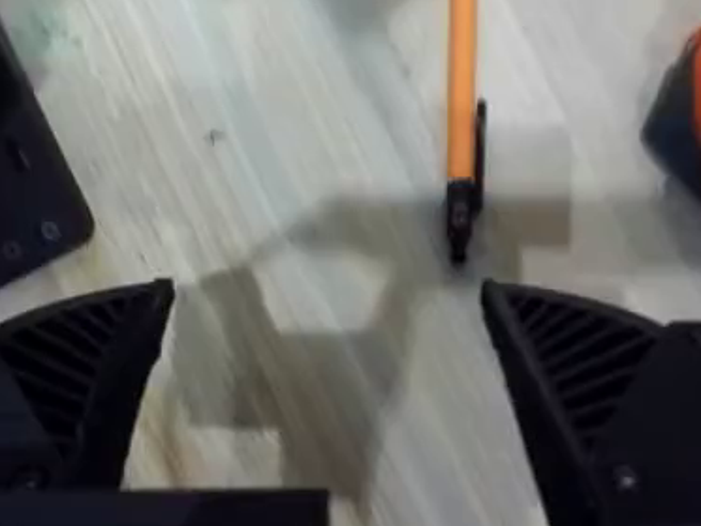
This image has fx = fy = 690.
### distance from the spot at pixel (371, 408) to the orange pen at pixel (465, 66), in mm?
approx. 144 mm

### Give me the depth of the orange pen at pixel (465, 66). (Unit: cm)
approx. 26.6 cm

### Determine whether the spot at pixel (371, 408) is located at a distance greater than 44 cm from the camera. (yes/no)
no

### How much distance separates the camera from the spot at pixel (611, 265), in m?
approx. 0.273 m

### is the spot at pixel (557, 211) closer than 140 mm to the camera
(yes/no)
no

